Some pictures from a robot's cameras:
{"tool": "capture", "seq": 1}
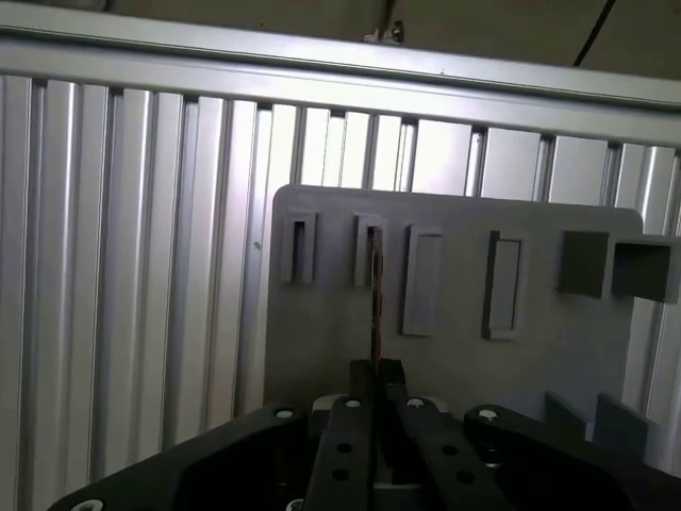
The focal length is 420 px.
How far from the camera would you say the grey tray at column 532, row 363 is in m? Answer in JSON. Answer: {"estimate_m": 0.236}
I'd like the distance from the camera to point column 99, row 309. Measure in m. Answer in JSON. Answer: {"estimate_m": 0.233}
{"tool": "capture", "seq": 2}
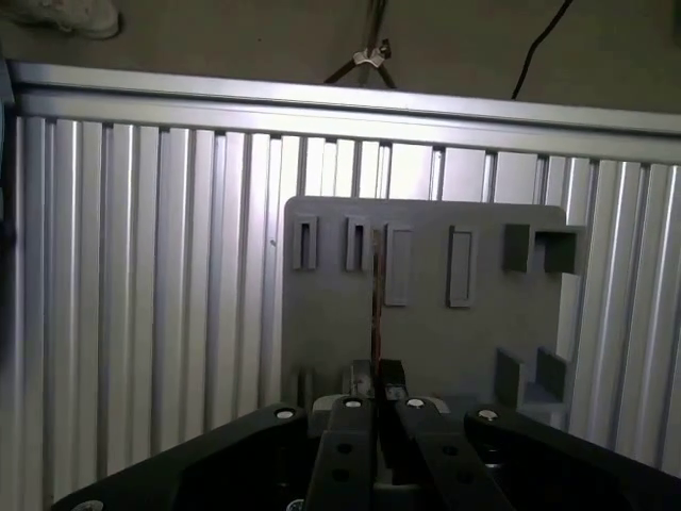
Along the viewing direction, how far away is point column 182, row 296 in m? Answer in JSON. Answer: {"estimate_m": 0.309}
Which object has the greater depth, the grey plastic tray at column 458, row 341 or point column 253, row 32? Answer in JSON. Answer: {"estimate": "point column 253, row 32"}
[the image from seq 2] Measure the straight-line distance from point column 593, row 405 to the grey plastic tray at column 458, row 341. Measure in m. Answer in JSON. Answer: {"estimate_m": 0.126}
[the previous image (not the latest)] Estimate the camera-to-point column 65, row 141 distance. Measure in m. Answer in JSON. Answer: {"estimate_m": 0.224}
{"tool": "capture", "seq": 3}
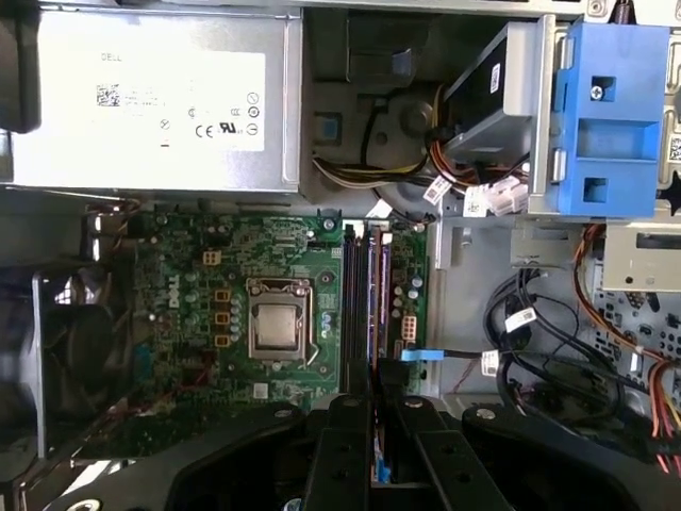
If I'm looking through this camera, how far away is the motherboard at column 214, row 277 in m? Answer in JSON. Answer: {"estimate_m": 0.337}
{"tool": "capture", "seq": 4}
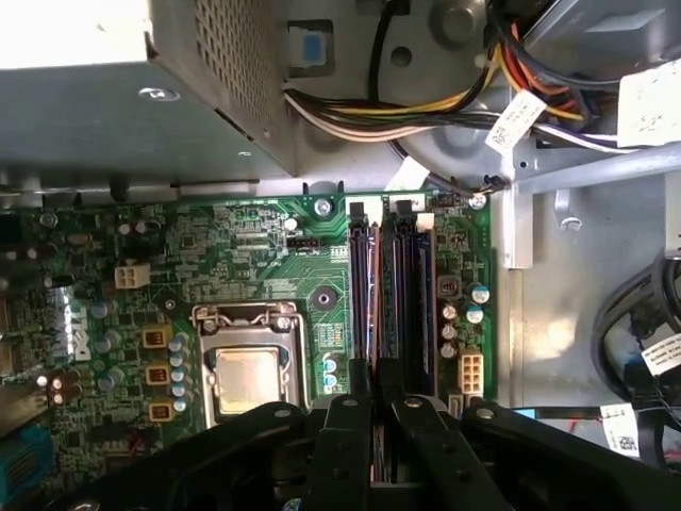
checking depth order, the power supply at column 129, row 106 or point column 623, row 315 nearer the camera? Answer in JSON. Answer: {"estimate": "power supply at column 129, row 106"}
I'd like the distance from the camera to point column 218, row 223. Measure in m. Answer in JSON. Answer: {"estimate_m": 0.200}
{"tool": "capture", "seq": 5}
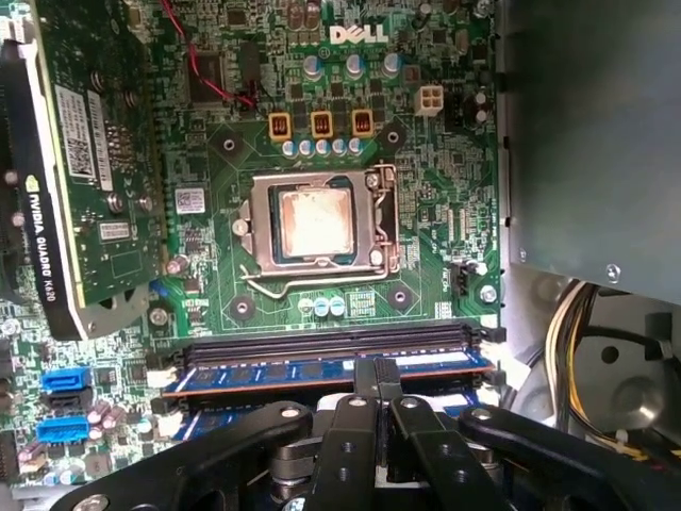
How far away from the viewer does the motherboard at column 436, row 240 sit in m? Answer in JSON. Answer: {"estimate_m": 0.200}
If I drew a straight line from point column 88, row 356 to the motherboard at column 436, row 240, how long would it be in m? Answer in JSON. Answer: {"estimate_m": 0.174}
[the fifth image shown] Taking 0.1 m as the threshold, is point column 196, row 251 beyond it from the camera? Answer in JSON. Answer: {"estimate": true}
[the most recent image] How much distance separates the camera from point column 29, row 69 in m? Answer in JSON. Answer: {"estimate_m": 0.116}
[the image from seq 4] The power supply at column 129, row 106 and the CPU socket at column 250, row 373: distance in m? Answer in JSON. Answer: {"estimate_m": 0.150}
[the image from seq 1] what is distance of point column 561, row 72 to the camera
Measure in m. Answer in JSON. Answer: {"estimate_m": 0.230}
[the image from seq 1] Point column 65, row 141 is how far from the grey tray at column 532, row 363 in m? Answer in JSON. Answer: {"estimate_m": 0.285}
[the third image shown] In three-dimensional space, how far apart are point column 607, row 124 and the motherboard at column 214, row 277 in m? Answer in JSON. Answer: {"estimate_m": 0.277}
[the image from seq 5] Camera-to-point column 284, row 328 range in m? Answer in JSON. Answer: {"estimate_m": 0.200}
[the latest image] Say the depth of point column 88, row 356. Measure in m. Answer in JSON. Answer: {"estimate_m": 0.197}
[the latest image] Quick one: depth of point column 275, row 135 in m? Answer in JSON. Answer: {"estimate_m": 0.187}
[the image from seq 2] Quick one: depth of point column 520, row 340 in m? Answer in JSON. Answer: {"estimate_m": 0.313}
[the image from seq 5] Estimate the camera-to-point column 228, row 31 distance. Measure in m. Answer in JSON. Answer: {"estimate_m": 0.185}
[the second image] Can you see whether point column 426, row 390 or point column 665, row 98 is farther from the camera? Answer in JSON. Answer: {"estimate": "point column 665, row 98"}
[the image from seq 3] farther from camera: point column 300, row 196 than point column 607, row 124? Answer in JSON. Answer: {"estimate": true}
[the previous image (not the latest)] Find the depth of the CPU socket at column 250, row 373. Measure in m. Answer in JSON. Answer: {"estimate_m": 0.201}
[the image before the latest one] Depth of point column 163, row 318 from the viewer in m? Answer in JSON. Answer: {"estimate_m": 0.204}
